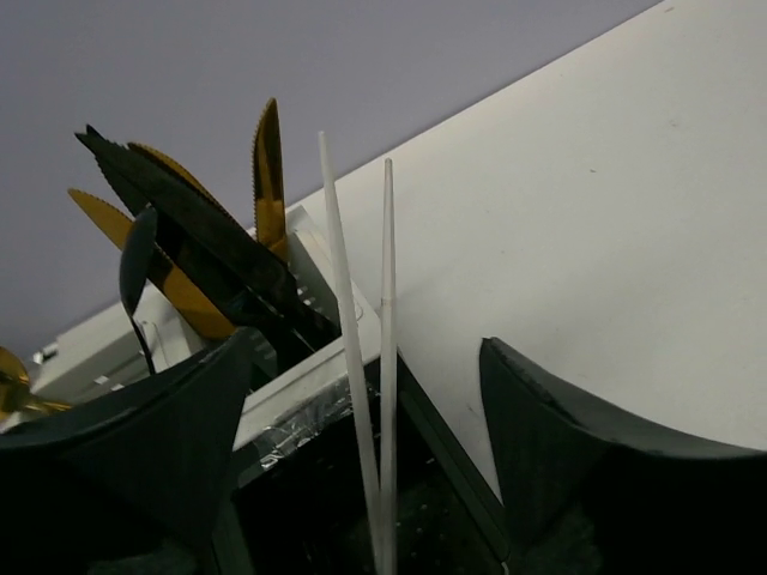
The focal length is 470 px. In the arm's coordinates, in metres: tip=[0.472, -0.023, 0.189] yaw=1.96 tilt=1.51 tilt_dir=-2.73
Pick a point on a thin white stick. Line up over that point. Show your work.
Thin white stick: pixel (350, 334)
Going straight down, the gripper lands at: (400, 402)
Gap right in the picture ≈ -0.022 m
Gap up in the picture ≈ 0.032 m
Picture right, in the arm's axes = (cos(yaw), sin(yaw)) = (cos(1.96), sin(1.96)) = (-0.379, 0.925)
Picture up, in the arm's axes = (-sin(yaw), cos(yaw)) = (-0.925, -0.379)
Move = gap right · picture right + gap up · picture up = -0.022 · (-0.379, 0.925) + 0.032 · (-0.925, -0.379) = (-0.021, -0.032) m
Goal = tip + move = (0.472, -0.023) + (-0.021, -0.032) = (0.451, -0.055) m
Distance to move = √((-0.021)² + (-0.032)²) = 0.038 m
Already lined up (within 0.02 m)? 0.038 ≥ 0.02, so no
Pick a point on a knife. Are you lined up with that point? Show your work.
Knife: pixel (267, 146)
Going straight down, the gripper lands at: (400, 402)
Gap right in the picture ≈ -0.052 m
Gap up in the picture ≈ 0.111 m
Picture right, in the arm's axes = (cos(yaw), sin(yaw)) = (cos(1.96), sin(1.96)) = (-0.379, 0.925)
Picture up, in the arm's axes = (-sin(yaw), cos(yaw)) = (-0.925, -0.379)
Move = gap right · picture right + gap up · picture up = -0.052 · (-0.379, 0.925) + 0.111 · (-0.925, -0.379) = (-0.083, -0.090) m
Goal = tip + move = (0.472, -0.023) + (-0.083, -0.090) = (0.389, -0.113) m
Distance to move = √((-0.083)² + (-0.090)²) = 0.122 m
Lined up (within 0.02 m)? 0.122 ≥ 0.02, so no
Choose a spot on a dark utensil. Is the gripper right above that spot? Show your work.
Dark utensil: pixel (139, 242)
Going straight down, the gripper lands at: (400, 402)
Gap right in the picture ≈ -0.105 m
Gap up in the picture ≈ 0.063 m
Picture right, in the arm's axes = (cos(yaw), sin(yaw)) = (cos(1.96), sin(1.96)) = (-0.379, 0.925)
Picture up, in the arm's axes = (-sin(yaw), cos(yaw)) = (-0.925, -0.379)
Move = gap right · picture right + gap up · picture up = -0.105 · (-0.379, 0.925) + 0.063 · (-0.925, -0.379) = (-0.018, -0.121) m
Goal = tip + move = (0.472, -0.023) + (-0.018, -0.121) = (0.454, -0.144) m
Distance to move = √((-0.018)² + (-0.121)²) = 0.122 m
Lined up (within 0.02 m)? 0.122 ≥ 0.02, so no
